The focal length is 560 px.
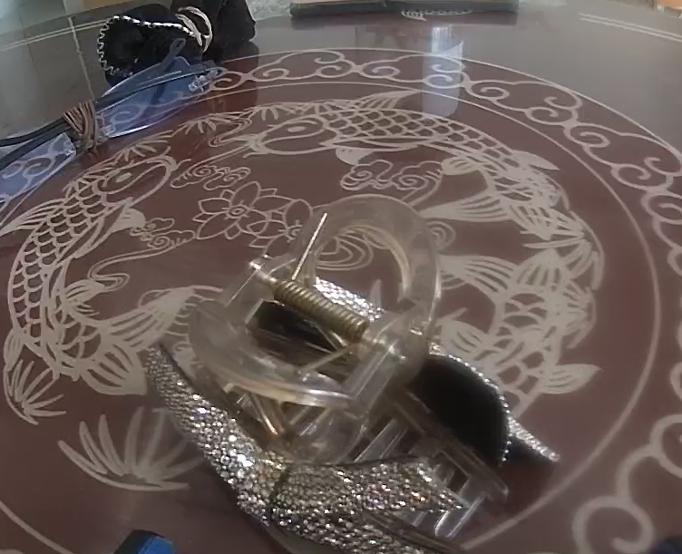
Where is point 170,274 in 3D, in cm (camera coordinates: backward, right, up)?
(-17.9, -5.6, 0.2)

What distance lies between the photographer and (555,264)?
0.545ft

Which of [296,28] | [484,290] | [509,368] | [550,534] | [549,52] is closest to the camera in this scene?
[550,534]

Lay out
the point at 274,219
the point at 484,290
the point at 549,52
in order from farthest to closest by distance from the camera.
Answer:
the point at 549,52 > the point at 274,219 > the point at 484,290

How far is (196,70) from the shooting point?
0.270 metres

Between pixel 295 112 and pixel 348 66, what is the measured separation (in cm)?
5.7

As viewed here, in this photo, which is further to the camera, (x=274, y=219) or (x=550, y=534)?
(x=274, y=219)

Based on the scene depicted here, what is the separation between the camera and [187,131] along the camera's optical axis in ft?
0.826

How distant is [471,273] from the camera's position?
16.6 centimetres

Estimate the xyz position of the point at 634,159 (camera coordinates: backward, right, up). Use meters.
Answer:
(-0.210, 0.121, 0.055)

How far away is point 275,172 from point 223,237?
1.56 inches

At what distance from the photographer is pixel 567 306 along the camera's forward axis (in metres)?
0.153

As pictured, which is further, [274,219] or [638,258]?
[274,219]

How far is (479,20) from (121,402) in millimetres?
324

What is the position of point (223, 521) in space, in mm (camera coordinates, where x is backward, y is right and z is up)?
(-116, -28, -54)

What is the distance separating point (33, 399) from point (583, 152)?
8.73 inches

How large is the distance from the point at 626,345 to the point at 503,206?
6.9cm

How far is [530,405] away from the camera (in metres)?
0.130

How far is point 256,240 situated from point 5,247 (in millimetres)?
116

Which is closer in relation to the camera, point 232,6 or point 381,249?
point 381,249

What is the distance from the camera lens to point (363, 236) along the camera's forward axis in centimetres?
18.3

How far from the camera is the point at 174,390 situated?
12.4 cm

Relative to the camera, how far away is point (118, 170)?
0.235 meters
